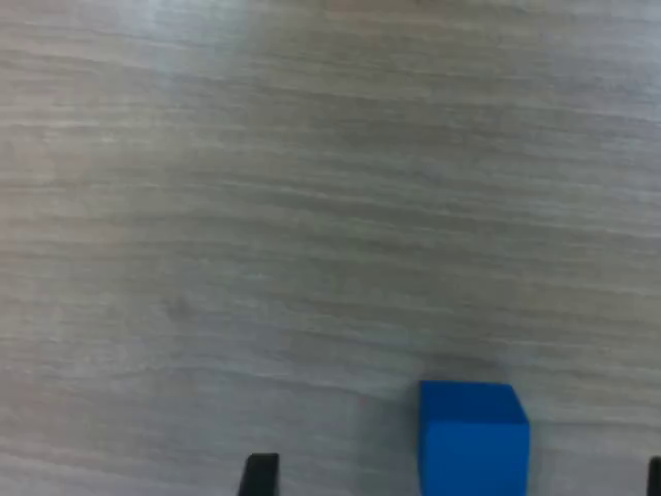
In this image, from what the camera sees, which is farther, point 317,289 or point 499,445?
point 317,289

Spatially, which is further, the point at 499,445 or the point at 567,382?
the point at 567,382

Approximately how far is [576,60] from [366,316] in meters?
0.086

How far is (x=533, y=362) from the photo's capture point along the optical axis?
17.6 centimetres

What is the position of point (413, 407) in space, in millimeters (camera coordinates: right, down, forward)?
(24, 45, 182)

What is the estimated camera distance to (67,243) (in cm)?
17.9

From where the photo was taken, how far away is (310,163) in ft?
0.555

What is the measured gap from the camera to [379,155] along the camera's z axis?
167mm

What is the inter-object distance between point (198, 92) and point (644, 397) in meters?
0.147

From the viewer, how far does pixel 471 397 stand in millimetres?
169

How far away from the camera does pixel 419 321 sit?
176mm

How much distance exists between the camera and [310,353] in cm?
18.1

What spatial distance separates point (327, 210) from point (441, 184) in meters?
0.031

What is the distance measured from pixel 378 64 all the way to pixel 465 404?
3.57 inches

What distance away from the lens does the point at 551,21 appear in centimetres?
15.7

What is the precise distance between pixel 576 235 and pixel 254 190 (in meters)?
0.087

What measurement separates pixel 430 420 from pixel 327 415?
38 millimetres

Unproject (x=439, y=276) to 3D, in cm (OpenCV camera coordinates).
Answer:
(3.0, 0.7, 17.3)

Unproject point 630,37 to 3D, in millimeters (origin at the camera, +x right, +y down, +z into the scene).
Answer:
(74, -52, 157)

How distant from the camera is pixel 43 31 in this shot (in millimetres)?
167
